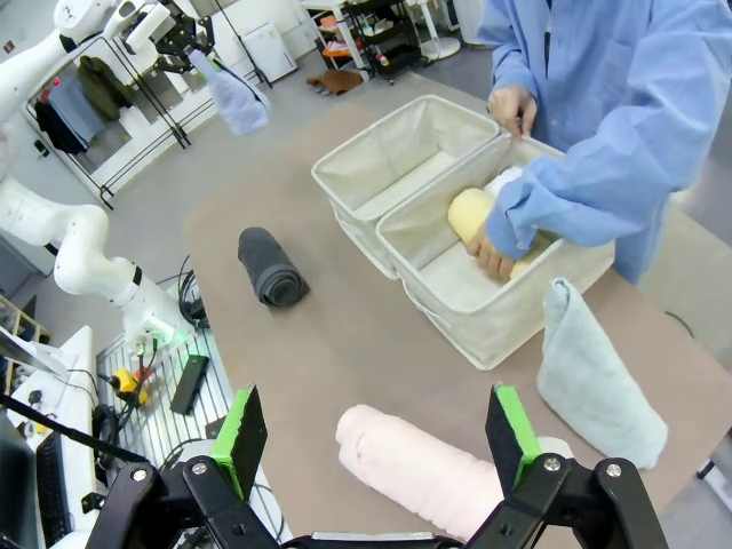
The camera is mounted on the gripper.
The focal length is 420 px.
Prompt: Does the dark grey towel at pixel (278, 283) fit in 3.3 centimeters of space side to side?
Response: No

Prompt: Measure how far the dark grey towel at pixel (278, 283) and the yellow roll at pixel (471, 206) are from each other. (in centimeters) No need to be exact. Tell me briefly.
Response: I get 34 centimeters.

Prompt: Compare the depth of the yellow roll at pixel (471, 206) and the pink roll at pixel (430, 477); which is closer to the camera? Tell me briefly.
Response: Looks like the pink roll.

